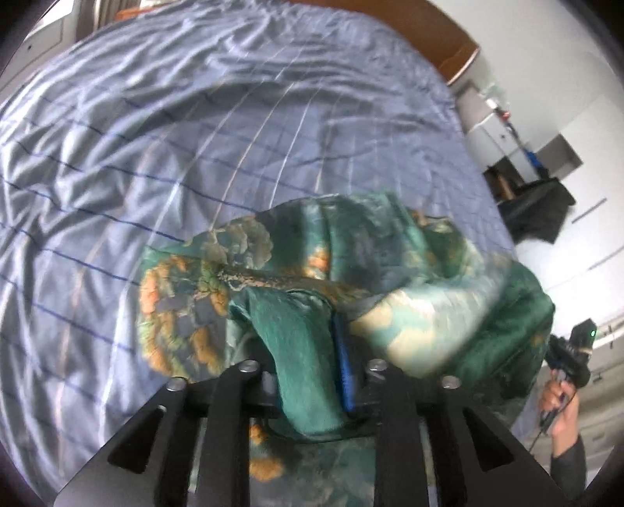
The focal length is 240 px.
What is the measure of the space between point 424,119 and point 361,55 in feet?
1.690

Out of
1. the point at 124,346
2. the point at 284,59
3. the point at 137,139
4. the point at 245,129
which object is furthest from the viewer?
the point at 284,59

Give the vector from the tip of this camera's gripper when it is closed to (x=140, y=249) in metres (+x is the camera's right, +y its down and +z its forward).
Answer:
(-0.131, -0.043, 0.023)

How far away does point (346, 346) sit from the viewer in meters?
0.089

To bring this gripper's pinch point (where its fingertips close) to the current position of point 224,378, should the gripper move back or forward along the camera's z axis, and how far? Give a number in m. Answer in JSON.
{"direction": "back", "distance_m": 0.060}

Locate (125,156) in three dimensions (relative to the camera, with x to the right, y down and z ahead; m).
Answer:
(-0.177, -0.099, 0.166)

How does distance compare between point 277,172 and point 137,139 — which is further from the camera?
point 277,172

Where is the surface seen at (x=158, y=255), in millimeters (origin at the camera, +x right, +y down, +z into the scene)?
(-113, -4, 156)

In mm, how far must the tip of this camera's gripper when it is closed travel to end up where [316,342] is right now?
41

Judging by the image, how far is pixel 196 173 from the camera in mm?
204

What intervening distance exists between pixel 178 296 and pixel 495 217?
2.509ft

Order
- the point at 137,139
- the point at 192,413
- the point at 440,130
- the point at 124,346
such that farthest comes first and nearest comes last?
the point at 440,130 > the point at 137,139 > the point at 124,346 > the point at 192,413

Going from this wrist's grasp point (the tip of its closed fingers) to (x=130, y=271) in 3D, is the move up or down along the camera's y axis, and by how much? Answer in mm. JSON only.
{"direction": "up", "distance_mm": 27}

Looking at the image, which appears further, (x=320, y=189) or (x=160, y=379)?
(x=320, y=189)

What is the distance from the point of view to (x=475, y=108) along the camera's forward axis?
1222 mm

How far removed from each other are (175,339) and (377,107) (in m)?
0.590

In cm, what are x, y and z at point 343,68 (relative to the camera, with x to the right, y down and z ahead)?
(9.8, -57.5, 55.9)

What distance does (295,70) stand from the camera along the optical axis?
382 millimetres

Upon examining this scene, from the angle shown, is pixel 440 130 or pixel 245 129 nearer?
pixel 245 129

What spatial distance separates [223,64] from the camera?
301 millimetres

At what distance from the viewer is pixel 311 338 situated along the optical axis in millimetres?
91

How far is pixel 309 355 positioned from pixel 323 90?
1.496 feet

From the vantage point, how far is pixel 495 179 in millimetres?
1700

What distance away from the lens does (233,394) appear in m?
0.063

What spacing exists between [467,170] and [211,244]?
2.610ft

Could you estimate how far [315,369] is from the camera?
0.081 m

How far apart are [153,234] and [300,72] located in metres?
0.440
